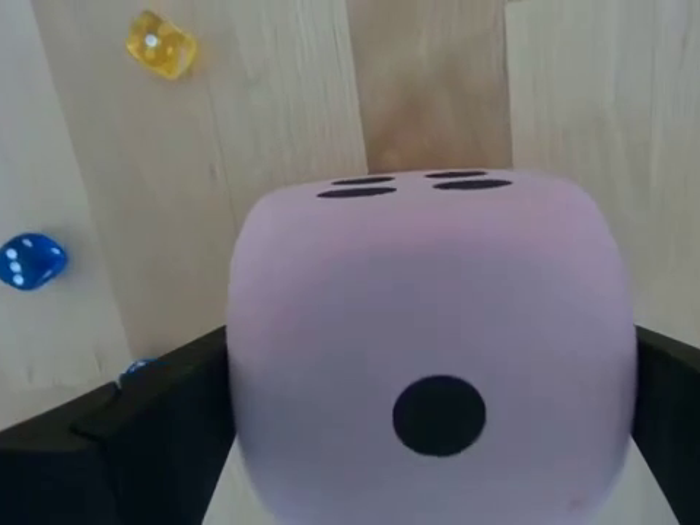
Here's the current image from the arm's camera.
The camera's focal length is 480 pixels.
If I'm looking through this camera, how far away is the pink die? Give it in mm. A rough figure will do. 82 millimeters
